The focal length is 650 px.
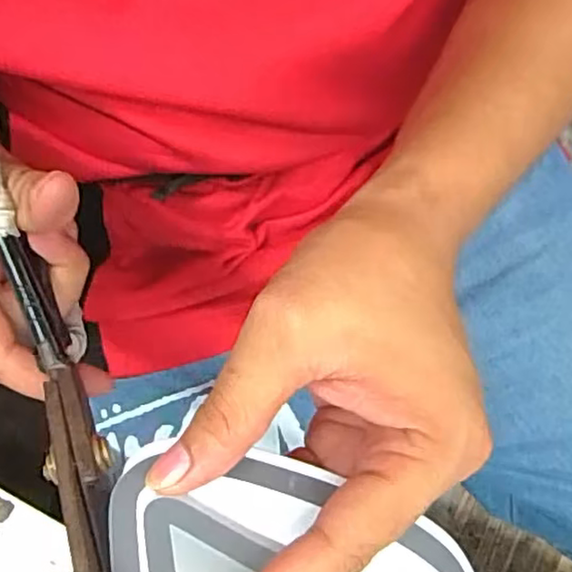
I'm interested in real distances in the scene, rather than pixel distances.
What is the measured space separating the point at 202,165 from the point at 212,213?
4.7 cm

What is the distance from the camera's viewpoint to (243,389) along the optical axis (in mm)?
179

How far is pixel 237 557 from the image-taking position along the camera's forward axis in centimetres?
17.9

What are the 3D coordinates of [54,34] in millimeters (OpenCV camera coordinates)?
(-88, -93, 269)

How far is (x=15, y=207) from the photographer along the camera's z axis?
0.223 m

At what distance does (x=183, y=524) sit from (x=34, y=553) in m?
0.101

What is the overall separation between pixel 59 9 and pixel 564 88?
19.1 centimetres

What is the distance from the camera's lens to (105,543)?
0.586 ft

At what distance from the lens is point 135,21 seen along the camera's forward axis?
0.904ft

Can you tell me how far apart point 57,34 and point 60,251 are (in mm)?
82

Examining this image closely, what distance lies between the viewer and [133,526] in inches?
7.15

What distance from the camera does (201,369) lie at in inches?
15.62

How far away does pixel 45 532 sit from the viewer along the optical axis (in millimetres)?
249

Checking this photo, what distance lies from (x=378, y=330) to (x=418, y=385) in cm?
1.9

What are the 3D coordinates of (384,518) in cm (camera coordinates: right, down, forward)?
(2.6, 6.1, 16.3)

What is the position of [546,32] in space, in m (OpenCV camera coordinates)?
(0.095, -0.090, 0.261)

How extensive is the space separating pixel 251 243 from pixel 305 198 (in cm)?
3.9

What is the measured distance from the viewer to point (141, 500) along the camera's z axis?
186mm
